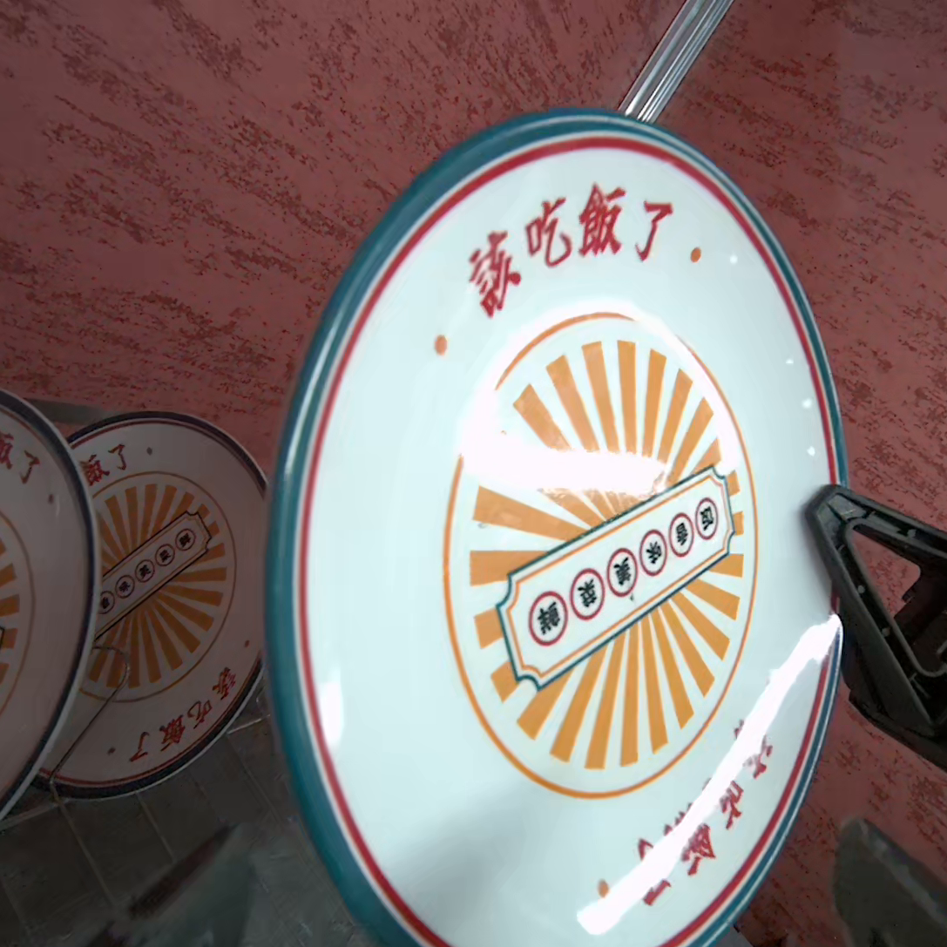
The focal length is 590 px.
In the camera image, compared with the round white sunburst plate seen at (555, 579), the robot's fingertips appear lower.
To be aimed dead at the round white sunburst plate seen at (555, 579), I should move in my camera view up.
